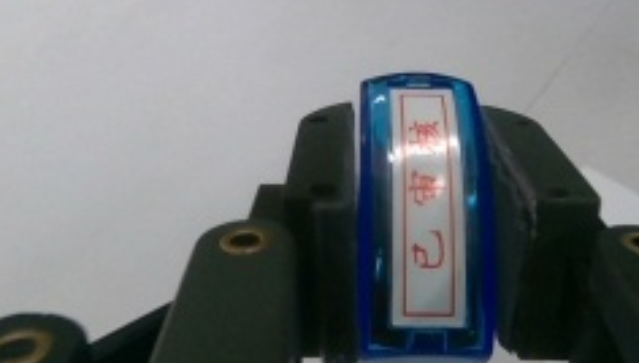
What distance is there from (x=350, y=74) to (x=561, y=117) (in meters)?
0.115

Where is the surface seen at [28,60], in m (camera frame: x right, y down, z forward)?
(-0.155, -0.064, 0.334)

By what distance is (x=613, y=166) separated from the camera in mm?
282

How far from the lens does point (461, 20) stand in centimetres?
35.2

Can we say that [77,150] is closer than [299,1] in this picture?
Yes

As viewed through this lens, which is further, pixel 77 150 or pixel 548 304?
pixel 77 150

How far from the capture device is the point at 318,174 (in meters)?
0.090

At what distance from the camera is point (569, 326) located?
0.275ft

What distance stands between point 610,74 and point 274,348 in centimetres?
32.1

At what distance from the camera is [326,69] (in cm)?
32.7

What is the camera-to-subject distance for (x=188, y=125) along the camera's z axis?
30.3 cm

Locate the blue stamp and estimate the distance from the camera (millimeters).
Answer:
[418,237], 88 millimeters

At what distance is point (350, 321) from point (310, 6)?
11.80 inches

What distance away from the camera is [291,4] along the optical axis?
0.362 meters

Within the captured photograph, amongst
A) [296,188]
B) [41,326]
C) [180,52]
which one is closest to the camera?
[41,326]

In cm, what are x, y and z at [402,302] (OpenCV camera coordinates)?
(1.3, 1.8, 8.8)

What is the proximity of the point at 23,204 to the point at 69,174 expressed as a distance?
23 mm

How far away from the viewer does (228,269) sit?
7.4cm
